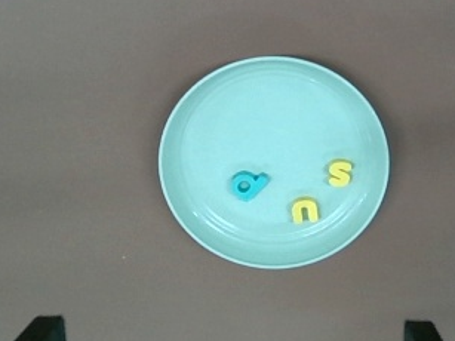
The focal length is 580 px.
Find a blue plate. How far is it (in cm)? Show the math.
Pixel: (271, 150)
Edge pixels: (159, 162), (389, 162)
Size in pixels = 389 - 159 = 230 px
True size ≈ 19.8 cm
Distance from the camera = focal length × true size / size in pixels = 580 × 19.8 / 230 = 49.9 cm
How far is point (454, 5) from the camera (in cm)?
47.0
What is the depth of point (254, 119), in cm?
50.1
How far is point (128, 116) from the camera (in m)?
0.506
